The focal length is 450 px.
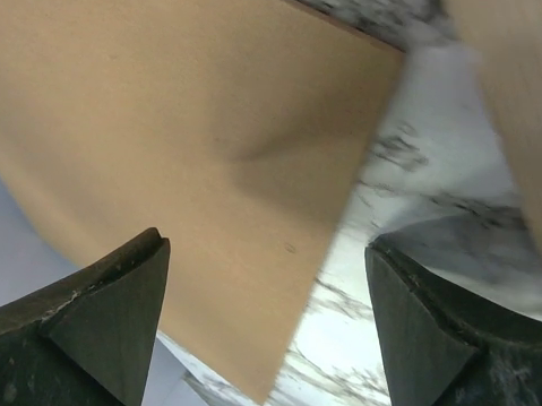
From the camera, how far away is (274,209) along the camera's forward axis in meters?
0.17

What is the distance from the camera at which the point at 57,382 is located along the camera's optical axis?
8.0 cm

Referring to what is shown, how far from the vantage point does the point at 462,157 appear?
0.342 ft

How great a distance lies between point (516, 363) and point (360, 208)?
0.09 metres

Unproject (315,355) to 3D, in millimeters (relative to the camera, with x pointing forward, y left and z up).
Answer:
(259, -26, -89)

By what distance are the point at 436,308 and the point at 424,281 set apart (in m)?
0.02

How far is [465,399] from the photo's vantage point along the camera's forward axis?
68 mm

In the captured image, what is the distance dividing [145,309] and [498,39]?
0.357 ft

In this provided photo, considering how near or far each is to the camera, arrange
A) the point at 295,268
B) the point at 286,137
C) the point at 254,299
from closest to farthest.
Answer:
1. the point at 286,137
2. the point at 295,268
3. the point at 254,299

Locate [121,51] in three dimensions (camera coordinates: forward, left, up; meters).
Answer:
(0.155, 0.052, 0.053)

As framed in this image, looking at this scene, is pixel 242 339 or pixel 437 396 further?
pixel 242 339

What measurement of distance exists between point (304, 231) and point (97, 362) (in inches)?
3.57

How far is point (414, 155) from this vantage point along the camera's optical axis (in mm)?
112

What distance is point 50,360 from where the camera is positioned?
0.08 metres

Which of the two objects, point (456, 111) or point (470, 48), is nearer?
point (470, 48)

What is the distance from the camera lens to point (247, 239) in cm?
20.2

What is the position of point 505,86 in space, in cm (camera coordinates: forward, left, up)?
(6.6, -3.6, 1.8)

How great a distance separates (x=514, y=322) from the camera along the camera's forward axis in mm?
77

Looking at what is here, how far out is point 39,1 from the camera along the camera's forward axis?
6.55 inches

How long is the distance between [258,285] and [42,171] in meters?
0.20

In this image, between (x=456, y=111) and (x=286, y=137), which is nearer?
(x=456, y=111)

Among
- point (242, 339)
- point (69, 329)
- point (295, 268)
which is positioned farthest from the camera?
point (242, 339)

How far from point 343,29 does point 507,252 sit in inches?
2.86
